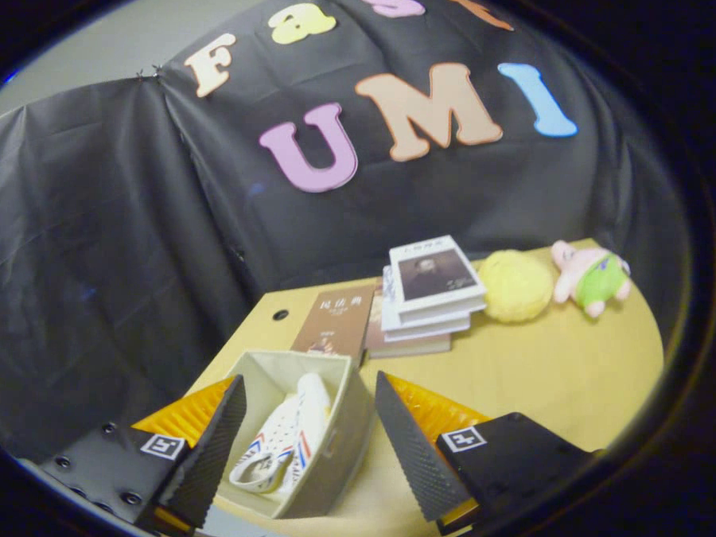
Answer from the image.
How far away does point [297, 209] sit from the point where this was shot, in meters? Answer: Estimated at 0.87 meters.
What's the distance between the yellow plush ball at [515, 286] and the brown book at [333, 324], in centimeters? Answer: Around 40 centimeters.
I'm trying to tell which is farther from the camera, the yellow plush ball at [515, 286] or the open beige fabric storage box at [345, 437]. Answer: I'd go with the yellow plush ball.
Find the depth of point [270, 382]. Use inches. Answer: Somewhere near 16 inches.
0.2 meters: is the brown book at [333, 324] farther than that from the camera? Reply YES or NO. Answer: YES
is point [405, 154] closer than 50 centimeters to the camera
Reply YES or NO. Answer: NO
